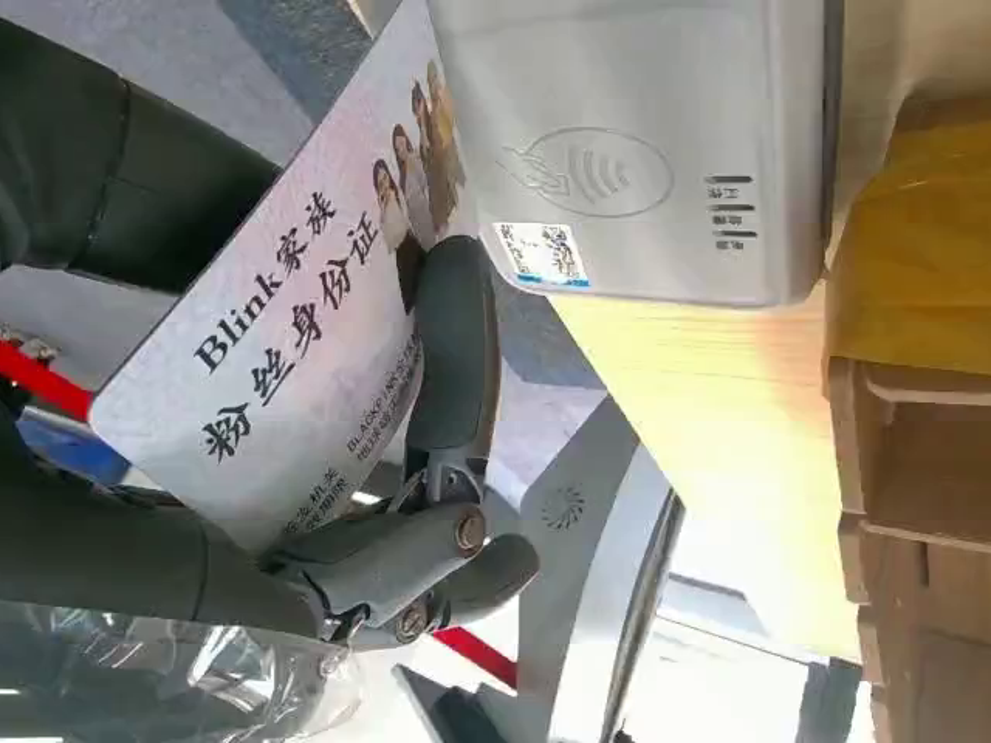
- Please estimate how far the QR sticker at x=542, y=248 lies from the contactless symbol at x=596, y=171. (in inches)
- 1.4in or so.
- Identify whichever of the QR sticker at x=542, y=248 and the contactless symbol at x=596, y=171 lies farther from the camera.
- It's the QR sticker.
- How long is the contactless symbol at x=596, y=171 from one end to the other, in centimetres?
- 3.8cm.
